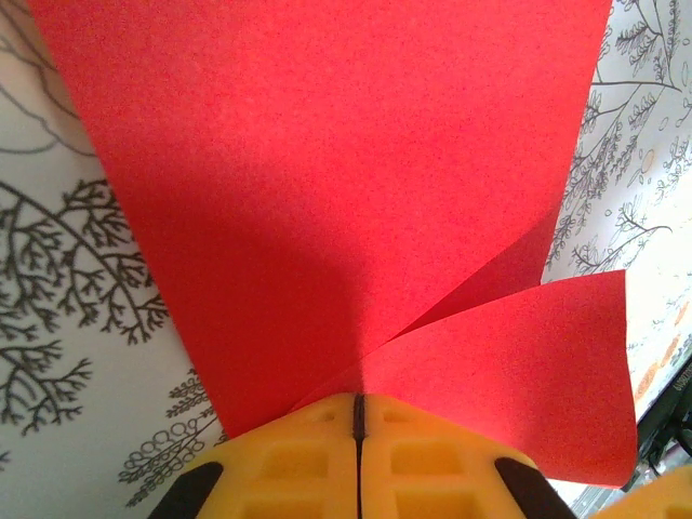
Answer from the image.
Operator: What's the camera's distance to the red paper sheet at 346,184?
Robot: About 72 mm.
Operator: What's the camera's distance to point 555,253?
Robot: About 132 mm.
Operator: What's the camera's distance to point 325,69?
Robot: About 62 mm.
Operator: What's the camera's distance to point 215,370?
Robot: About 68 mm.
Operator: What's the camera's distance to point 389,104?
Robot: About 72 mm.
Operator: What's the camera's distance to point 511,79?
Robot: About 89 mm.
